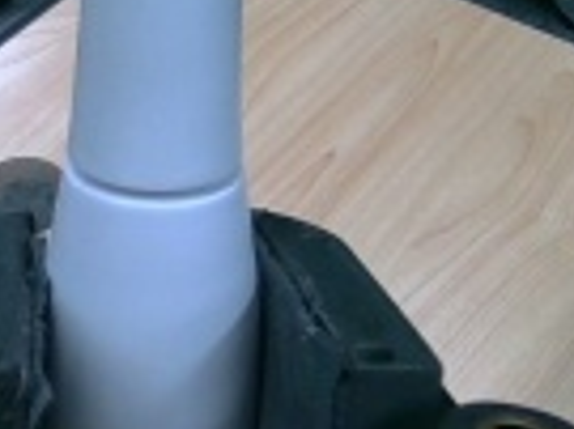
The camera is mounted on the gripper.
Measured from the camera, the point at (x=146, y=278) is 3 inches away.
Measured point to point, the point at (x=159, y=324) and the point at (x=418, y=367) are 1 inch apart.
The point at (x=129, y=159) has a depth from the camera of 3 inches.
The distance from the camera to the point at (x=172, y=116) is 3 inches.
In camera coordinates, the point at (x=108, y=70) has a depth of 3 inches.
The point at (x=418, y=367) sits 3 inches from the camera.
